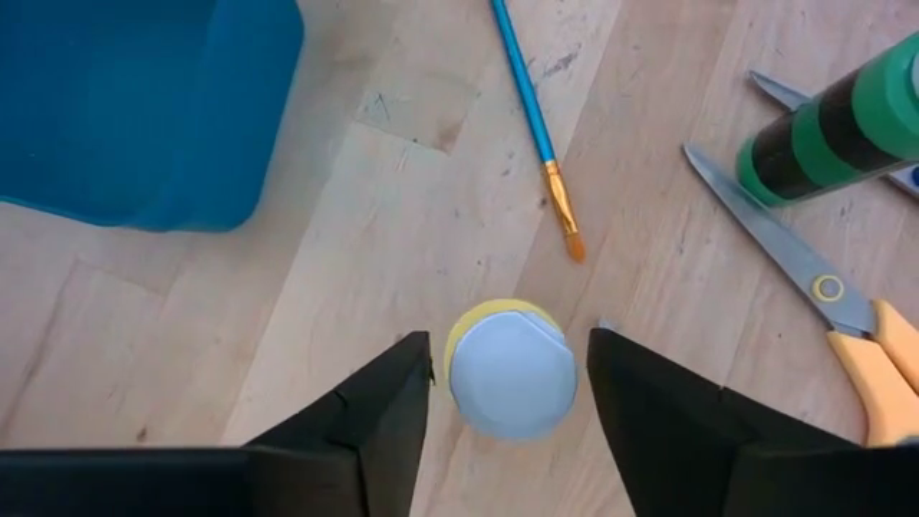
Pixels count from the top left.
- Does the brush at <534, 122> fail to be farther from the camera than the yellow paint bottle at <506, 369>?
- no
- If pixel size alone were used to judge real size, would that method overestimate or underestimate the brush at <534, 122> relative to the yellow paint bottle at <506, 369>?
- underestimate
